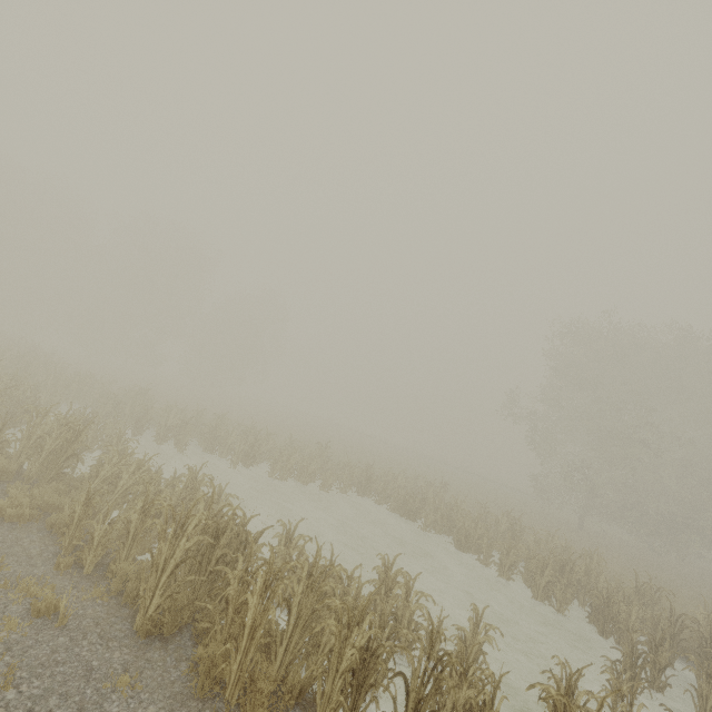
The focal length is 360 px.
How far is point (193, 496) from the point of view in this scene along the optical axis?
29.7 feet

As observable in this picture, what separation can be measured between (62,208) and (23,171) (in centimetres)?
486

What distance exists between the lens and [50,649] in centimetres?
461

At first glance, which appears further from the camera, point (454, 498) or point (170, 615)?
point (454, 498)

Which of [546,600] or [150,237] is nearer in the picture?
[546,600]

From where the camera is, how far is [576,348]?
92.1 feet

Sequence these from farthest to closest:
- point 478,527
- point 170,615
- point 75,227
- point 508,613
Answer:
point 75,227
point 478,527
point 508,613
point 170,615

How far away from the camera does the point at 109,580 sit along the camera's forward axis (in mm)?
6004

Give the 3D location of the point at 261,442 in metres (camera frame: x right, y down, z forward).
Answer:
(-4.81, 4.41, 18.20)

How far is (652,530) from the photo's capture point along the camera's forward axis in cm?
2395

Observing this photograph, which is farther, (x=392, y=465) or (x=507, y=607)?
(x=392, y=465)

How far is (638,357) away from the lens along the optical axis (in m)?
26.7

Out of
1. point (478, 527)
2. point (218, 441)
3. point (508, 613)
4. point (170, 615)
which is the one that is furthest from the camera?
point (218, 441)

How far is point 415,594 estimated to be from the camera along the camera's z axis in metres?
7.59

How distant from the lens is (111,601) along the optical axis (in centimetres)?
576

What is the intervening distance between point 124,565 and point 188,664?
2.07 m

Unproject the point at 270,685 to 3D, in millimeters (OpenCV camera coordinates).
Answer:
(-1075, 4166, 4496)
